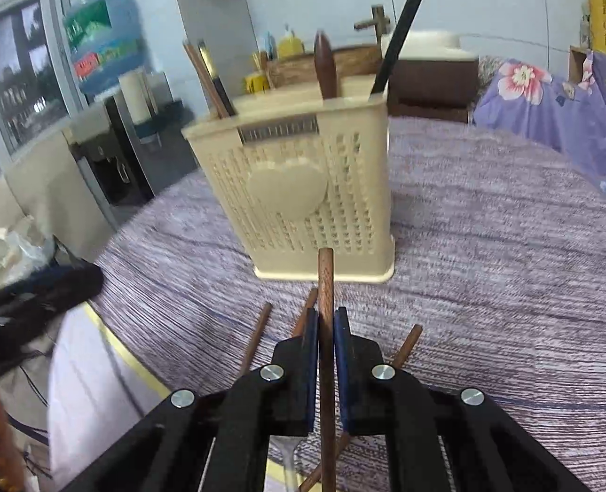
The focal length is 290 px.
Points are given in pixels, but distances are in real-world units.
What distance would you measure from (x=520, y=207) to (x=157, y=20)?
114.1 centimetres

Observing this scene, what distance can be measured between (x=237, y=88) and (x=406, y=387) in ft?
3.796

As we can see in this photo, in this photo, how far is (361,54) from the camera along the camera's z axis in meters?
0.618

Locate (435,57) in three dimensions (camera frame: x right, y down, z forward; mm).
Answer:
(269, -396, 463)

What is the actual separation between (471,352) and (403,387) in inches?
5.45

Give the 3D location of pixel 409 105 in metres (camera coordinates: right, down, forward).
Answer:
(0.248, -0.336, 0.596)

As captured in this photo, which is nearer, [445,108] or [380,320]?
[380,320]

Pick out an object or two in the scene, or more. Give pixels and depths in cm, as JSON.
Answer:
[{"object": "brown wooden stick", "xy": [326, 278], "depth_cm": 13.2}]

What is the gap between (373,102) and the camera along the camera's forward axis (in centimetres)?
13.9

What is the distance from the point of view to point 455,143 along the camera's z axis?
398 mm

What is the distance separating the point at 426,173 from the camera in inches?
13.79

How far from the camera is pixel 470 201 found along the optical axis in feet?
0.943

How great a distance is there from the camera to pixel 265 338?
22.6 cm

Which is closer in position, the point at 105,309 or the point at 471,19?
the point at 105,309

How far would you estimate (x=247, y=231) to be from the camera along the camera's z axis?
24.3 centimetres

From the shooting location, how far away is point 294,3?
846mm

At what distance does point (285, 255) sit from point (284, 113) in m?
0.128

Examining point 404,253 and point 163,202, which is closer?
point 404,253
